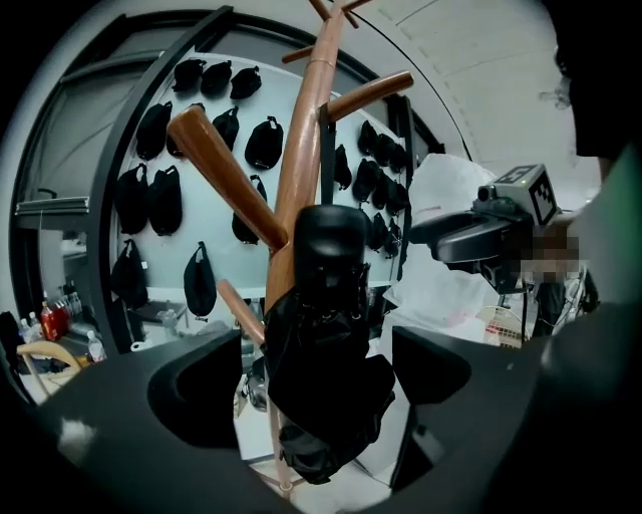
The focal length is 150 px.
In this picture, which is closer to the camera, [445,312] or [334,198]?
[445,312]

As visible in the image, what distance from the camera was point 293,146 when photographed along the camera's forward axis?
0.105 m

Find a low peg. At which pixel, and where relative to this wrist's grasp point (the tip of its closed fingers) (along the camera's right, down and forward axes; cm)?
(241, 313), offset (-9.2, 0.8, 3.5)

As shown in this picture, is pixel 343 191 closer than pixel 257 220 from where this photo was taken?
No

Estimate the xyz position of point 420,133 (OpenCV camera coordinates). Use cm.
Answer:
(121.0, -149.4, 133.3)

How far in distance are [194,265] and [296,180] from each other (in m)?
0.586

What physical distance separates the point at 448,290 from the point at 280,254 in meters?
0.425

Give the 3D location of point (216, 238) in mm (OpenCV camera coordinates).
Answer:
(-423, -72, 540)

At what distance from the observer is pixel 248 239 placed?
0.581m

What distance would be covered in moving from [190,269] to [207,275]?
0.069m

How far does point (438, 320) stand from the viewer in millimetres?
338

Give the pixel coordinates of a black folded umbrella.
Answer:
[324,330]

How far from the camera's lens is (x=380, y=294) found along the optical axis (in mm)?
1157

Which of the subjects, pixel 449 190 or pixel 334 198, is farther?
pixel 334 198

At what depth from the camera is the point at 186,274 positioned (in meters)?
0.443

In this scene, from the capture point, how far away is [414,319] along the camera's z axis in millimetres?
391

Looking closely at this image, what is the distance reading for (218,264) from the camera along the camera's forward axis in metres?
0.556

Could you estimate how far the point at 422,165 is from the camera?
1.248ft

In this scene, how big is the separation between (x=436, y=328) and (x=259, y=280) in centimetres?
68.0
